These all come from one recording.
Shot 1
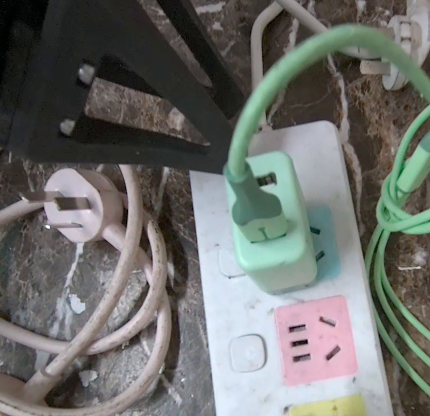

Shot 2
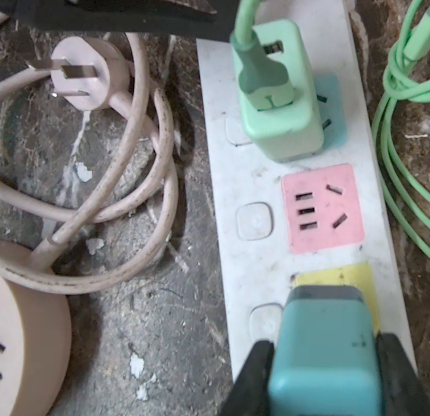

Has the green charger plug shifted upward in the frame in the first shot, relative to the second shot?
no
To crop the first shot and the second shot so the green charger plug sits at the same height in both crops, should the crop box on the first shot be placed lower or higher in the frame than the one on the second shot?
lower
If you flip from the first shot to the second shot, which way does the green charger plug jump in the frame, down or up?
up
